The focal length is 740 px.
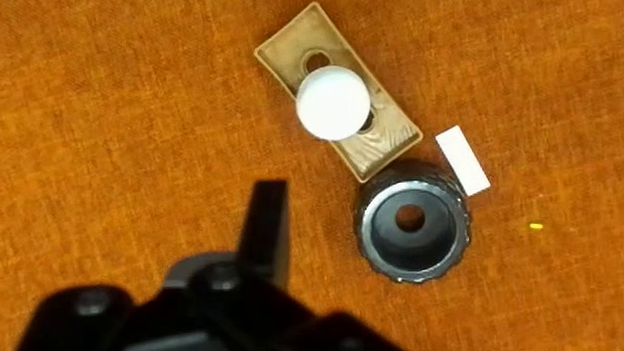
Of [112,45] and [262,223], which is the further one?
[112,45]

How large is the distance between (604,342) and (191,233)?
239 mm

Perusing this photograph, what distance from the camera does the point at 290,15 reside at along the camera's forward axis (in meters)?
0.378

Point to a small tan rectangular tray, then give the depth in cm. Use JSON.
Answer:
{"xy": [381, 139], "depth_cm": 38.6}

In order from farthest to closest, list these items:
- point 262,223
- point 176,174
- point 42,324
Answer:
1. point 176,174
2. point 262,223
3. point 42,324

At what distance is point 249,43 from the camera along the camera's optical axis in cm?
38.2

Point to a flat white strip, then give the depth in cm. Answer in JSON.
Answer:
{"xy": [462, 160], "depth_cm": 39.2}

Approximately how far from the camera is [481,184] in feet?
1.295

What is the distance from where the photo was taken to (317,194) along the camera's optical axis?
0.401m

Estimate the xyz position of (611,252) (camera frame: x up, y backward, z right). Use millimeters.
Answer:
(-42, -402, 165)

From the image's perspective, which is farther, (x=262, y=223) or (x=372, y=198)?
(x=372, y=198)

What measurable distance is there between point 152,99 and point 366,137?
114mm

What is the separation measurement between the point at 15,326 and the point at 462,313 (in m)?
0.248

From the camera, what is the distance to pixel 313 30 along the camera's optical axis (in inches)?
14.84

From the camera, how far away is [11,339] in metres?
0.431

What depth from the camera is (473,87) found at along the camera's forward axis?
1.255ft

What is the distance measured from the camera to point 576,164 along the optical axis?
39.1cm

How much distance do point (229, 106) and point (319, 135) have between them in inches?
2.23

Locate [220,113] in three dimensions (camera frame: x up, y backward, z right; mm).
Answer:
(33, -392, -48)
